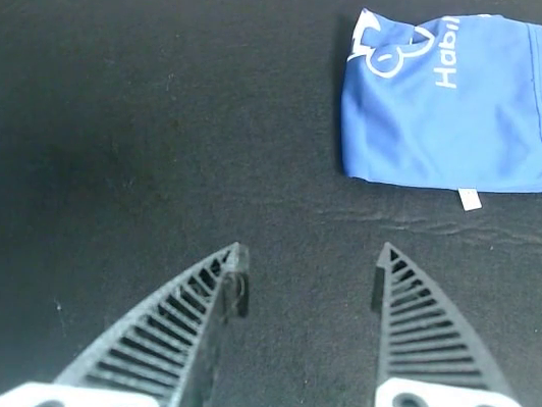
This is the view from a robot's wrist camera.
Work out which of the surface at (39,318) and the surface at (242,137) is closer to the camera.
The surface at (39,318)
